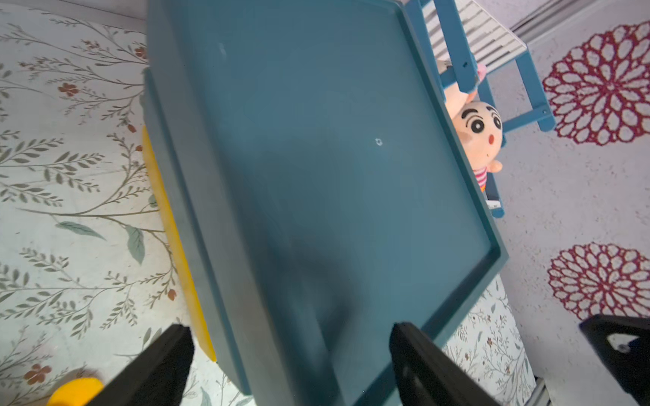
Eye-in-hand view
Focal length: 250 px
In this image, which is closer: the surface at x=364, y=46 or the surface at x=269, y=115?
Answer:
I'd say the surface at x=269, y=115.
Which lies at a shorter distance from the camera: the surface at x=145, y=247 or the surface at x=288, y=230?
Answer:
The nearer one is the surface at x=288, y=230.
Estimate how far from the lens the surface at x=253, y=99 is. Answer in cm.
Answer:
It's 10.0cm away.
